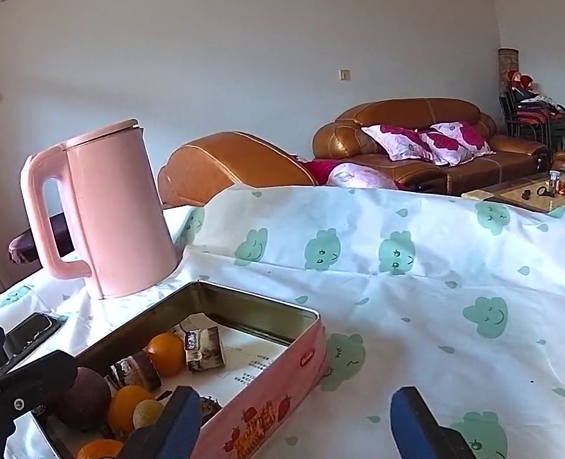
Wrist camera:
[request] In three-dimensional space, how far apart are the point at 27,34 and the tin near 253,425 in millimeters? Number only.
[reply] 2653
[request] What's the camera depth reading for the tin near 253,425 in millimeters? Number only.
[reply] 204
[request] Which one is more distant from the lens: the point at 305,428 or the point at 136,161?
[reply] point at 136,161
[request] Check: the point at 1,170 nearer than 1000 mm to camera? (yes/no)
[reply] No.
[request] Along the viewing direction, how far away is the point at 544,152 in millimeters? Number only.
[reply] 2899
